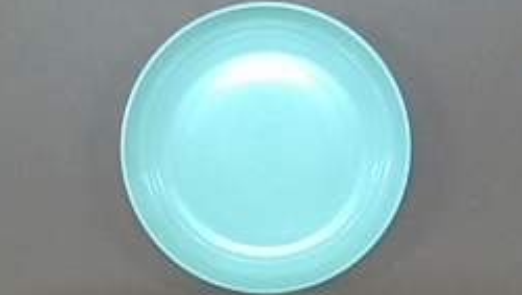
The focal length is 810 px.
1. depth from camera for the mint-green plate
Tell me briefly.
0.570 meters, roughly.
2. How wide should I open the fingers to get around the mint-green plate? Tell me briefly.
About 0.196 meters, judging by the image.
